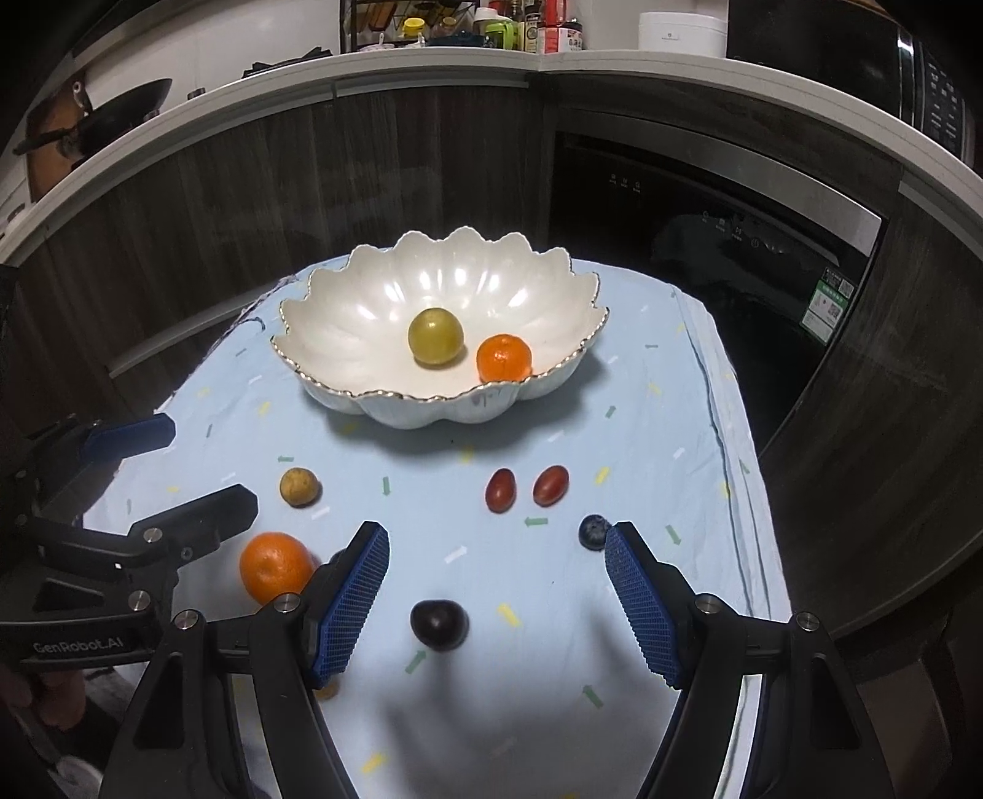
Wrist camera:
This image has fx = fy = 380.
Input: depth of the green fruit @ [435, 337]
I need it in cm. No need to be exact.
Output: That's 30 centimeters.
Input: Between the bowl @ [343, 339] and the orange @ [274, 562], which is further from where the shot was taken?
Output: Probably the bowl.
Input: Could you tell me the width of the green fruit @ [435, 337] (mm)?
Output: 46 millimeters wide.
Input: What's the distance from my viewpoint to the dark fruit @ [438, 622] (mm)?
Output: Somewhere near 169 millimeters.
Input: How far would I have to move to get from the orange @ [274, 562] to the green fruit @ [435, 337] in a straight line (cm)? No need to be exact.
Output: The distance is about 21 centimeters.
